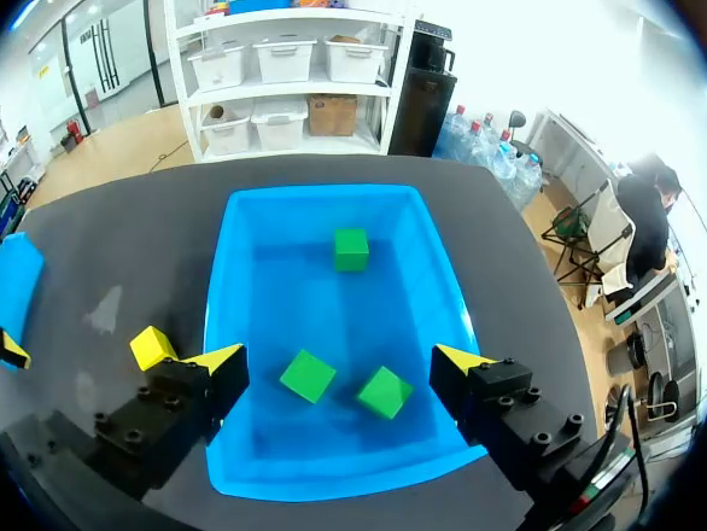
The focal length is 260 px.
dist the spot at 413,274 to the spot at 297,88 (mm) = 1176
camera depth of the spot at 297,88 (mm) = 979
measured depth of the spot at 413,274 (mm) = 228
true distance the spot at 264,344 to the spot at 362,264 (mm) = 115
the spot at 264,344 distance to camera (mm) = 201
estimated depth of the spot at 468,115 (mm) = 1492
